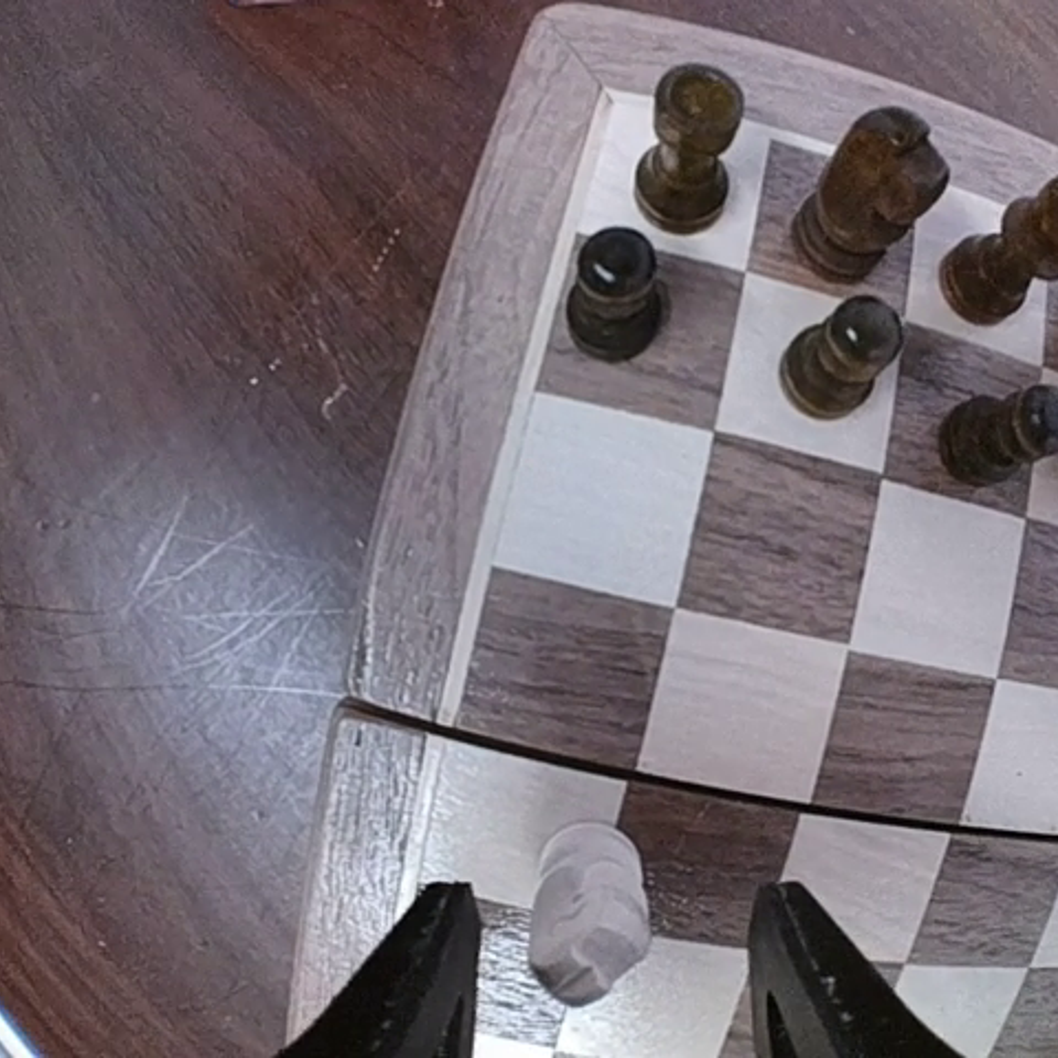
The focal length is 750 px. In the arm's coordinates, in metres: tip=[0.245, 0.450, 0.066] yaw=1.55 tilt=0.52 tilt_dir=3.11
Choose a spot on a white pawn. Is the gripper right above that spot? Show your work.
White pawn: pixel (587, 942)
Where the gripper would land: (614, 923)
Offset right in the picture ≈ -0.003 m
Offset up in the picture ≈ 0.002 m
Picture right, in the arm's axes = (cos(yaw), sin(yaw)) = (cos(1.55), sin(1.55)) = (0.021, 1.000)
Picture up, in the arm's axes = (-sin(yaw), cos(yaw)) = (-1.000, 0.021)
Move = offset right · picture right + offset up · picture up = -0.003 · (0.021, 1.000) + 0.002 · (-1.000, 0.021) = (-0.002, -0.003) m
Target = tip + move = (0.245, 0.450) + (-0.002, -0.003) = (0.243, 0.447) m
Distance to move = √((-0.002)² + (-0.003)²) = 0.004 m
Lined up (within 0.02 m)? 0.004 < 0.02, so yes
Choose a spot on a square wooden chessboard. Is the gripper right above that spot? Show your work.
Square wooden chessboard: pixel (646, 574)
Where the gripper would land: (614, 923)
Offset right in the picture ≈ 0.007 m
Offset up in the picture ≈ 0.049 m
Picture right, in the arm's axes = (cos(yaw), sin(yaw)) = (cos(1.55), sin(1.55)) = (0.021, 1.000)
Picture up, in the arm's axes = (-sin(yaw), cos(yaw)) = (-1.000, 0.021)
Move = offset right · picture right + offset up · picture up = 0.007 · (0.021, 1.000) + 0.049 · (-1.000, 0.021) = (-0.049, 0.008) m
Target = tip + move = (0.245, 0.450) + (-0.049, 0.008) = (0.196, 0.458) m
Distance to move = √((-0.049)² + 0.008²) = 0.050 m
Lined up (within 0.02 m)? 0.050 ≥ 0.02, so no
